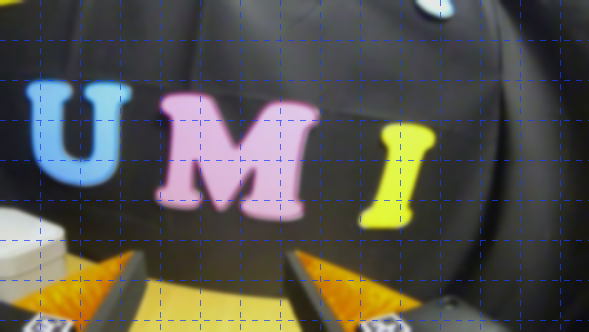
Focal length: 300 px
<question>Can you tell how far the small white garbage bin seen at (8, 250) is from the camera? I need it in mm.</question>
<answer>Approx. 281 millimetres.</answer>
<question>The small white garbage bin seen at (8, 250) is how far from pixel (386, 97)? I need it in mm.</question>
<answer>Approx. 813 millimetres.</answer>
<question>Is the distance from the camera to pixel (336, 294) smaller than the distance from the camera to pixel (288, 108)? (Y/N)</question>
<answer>Y.</answer>
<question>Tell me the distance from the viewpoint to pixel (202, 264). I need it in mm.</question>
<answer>Approx. 713 millimetres.</answer>
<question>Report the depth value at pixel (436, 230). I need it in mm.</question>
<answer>Approx. 700 millimetres.</answer>
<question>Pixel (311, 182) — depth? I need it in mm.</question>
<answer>Approx. 653 millimetres.</answer>
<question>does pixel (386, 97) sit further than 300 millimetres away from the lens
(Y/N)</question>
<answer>Y.</answer>
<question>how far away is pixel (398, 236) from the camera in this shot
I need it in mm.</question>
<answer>Approx. 698 millimetres.</answer>
